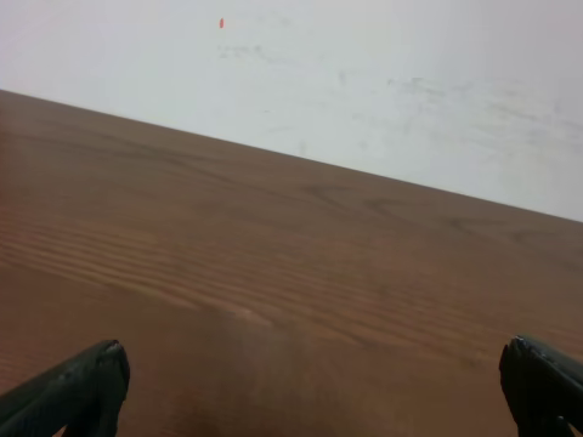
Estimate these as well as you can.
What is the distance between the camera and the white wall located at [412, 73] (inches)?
20.3 in.
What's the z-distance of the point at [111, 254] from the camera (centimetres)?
36.2 cm.
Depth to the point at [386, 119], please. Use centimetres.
55.1 cm.
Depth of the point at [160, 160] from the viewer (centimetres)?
52.7 cm.
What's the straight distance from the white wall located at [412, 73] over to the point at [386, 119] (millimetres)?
69 mm.
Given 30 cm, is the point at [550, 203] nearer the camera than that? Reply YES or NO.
NO.
